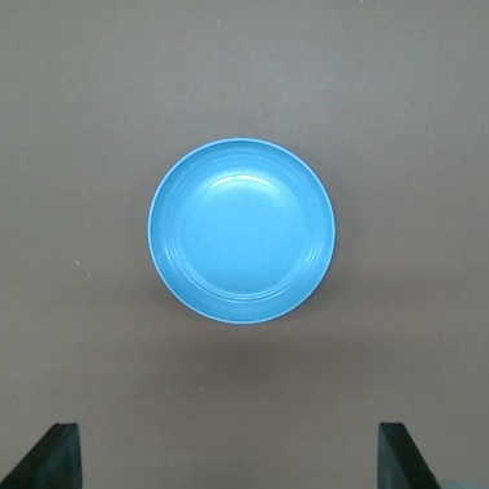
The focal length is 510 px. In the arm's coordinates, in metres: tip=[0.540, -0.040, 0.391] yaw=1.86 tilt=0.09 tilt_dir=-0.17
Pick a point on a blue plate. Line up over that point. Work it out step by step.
Blue plate: at (239, 215)
Going straight down, the gripper lands at: (267, 240)
Error right in the image ~ -0.029 m
Error up in the image ~ 0.028 m
Image right, in the arm's axes = (cos(yaw), sin(yaw)) = (cos(1.86), sin(1.86)) = (-0.285, 0.958)
Image up, in the arm's axes = (-sin(yaw), cos(yaw)) = (-0.958, -0.285)
Move = error right * image right + error up * image up = -0.029 * (-0.285, 0.958) + 0.028 * (-0.958, -0.285) = (-0.019, -0.036) m
Goal = tip + move = (0.540, -0.040) + (-0.019, -0.036) = (0.521, -0.076) m
Length of the move = sqrt((-0.019)**2 + (-0.036)**2) = 0.041 m
Lined up already (within 0.02 m)? 0.041 >= 0.02, so no
